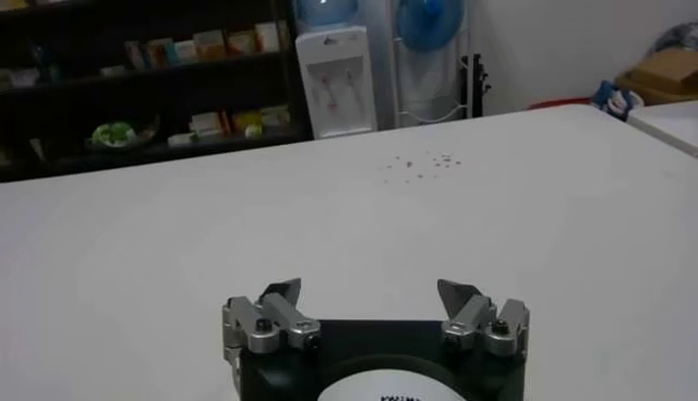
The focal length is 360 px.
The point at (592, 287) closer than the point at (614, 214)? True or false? true
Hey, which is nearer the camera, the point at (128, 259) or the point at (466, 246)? Looks like the point at (466, 246).
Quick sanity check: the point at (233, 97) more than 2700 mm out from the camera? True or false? false
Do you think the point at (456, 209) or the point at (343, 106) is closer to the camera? I'd say the point at (456, 209).
